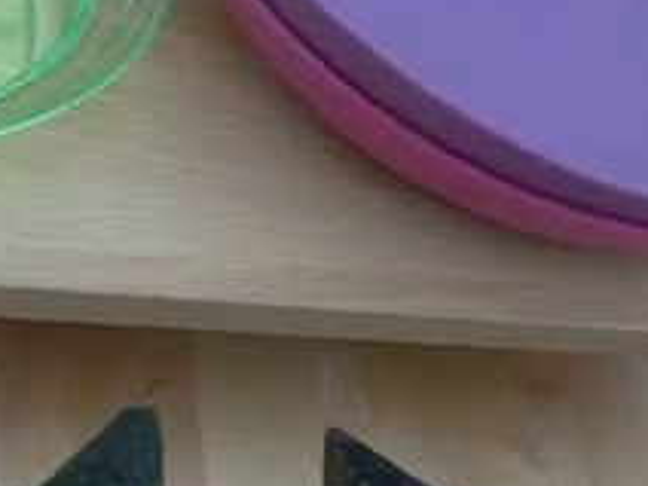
Find the depth of the spot at pixel (x=499, y=126). Roughly is fine.
=> 20 centimetres
Would the spot at pixel (x=328, y=172) be farther from the viewpoint than the spot at pixel (x=117, y=258)?
=> Yes
What distance is the spot at pixel (x=579, y=200) from the camera at? Roughly is fine.
=> 21 centimetres
How far does the spot at pixel (x=16, y=87) lie from the point of view of this shot? Roughly is fine.
=> 21 centimetres
Along the viewing direction, how far away is the spot at pixel (x=567, y=331)? Roughly is fine.
=> 24 centimetres
